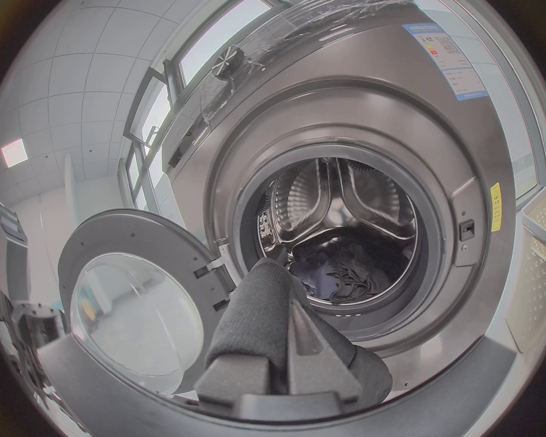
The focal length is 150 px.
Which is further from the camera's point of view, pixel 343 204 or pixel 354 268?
pixel 343 204

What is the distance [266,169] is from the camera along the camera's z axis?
199 mm

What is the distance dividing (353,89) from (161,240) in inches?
14.35

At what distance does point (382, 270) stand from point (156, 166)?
265.8 cm

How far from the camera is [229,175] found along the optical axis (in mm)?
238

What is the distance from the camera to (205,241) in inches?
12.60

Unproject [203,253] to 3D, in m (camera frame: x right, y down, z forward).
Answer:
(-0.136, 0.069, 0.272)

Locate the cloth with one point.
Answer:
(256, 321)

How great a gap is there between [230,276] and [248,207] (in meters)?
0.162

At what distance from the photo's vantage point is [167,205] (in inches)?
76.51

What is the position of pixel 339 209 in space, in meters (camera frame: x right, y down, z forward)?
(0.200, -0.027, 0.425)

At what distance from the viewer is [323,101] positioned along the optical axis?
0.455 ft

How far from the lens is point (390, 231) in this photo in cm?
37.2

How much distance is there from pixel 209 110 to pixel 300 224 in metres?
0.419

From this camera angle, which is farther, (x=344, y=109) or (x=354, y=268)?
(x=354, y=268)

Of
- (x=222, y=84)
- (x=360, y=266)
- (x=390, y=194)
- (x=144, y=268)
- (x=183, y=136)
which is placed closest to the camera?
(x=222, y=84)

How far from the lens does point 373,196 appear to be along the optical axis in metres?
0.381

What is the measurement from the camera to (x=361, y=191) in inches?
15.42
